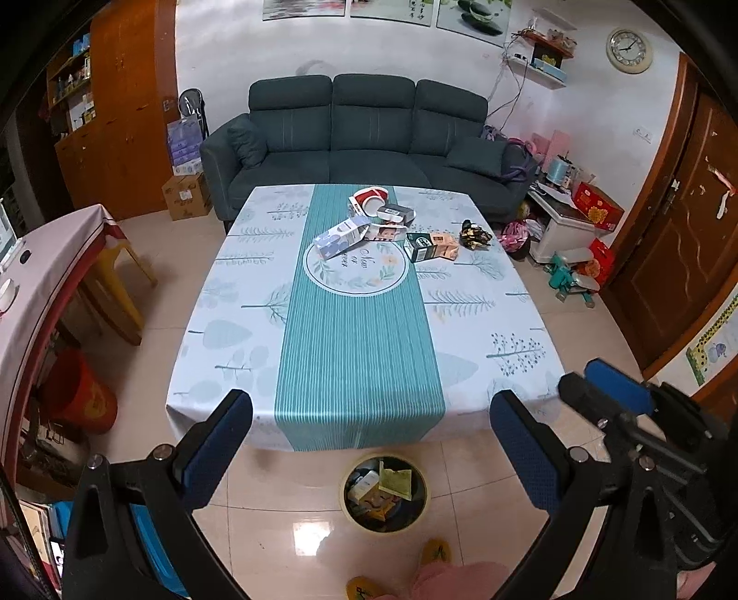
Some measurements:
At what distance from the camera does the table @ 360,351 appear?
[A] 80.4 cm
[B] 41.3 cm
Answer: [B] 41.3 cm
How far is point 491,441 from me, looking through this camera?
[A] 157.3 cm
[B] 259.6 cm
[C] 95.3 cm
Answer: [C] 95.3 cm
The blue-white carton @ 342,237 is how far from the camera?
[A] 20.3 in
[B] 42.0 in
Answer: [A] 20.3 in
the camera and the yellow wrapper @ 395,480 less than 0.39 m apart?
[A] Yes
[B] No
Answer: [B] No
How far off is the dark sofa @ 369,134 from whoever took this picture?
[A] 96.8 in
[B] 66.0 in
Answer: [B] 66.0 in
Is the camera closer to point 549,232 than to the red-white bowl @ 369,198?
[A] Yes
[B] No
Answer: [B] No
